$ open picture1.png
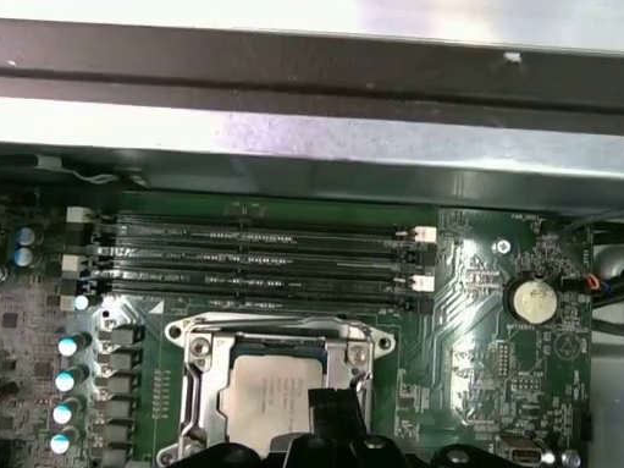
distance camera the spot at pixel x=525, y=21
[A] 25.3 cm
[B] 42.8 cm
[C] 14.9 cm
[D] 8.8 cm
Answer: A
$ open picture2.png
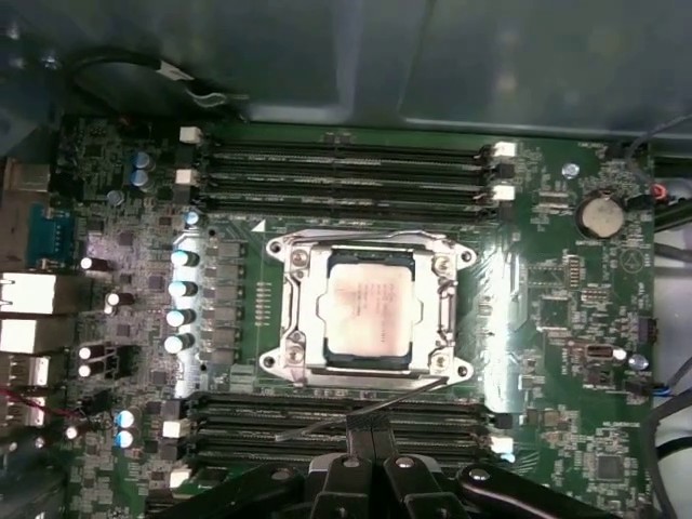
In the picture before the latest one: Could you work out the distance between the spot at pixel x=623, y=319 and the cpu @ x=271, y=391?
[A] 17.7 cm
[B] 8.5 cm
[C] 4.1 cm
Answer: A
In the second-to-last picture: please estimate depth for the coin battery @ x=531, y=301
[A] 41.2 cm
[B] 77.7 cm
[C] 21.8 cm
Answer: C
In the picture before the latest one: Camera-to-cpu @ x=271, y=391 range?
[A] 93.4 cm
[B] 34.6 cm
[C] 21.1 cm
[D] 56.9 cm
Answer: C
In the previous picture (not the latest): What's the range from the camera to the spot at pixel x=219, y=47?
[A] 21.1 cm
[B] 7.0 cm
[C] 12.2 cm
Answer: B
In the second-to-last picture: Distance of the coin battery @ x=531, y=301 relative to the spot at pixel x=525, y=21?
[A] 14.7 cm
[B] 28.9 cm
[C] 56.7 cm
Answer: A
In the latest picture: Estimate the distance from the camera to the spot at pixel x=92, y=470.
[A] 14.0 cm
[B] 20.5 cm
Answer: B
